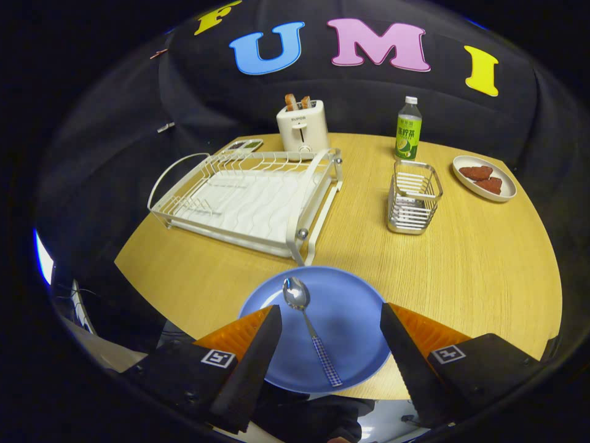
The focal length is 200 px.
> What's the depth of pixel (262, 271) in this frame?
about 31.7 cm
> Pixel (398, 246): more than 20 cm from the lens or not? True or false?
true
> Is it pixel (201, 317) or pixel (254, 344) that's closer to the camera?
pixel (254, 344)
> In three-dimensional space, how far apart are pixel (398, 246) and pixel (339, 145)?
about 43.6 cm
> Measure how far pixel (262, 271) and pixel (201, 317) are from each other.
about 14.6 cm
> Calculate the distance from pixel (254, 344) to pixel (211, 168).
about 62.8 cm
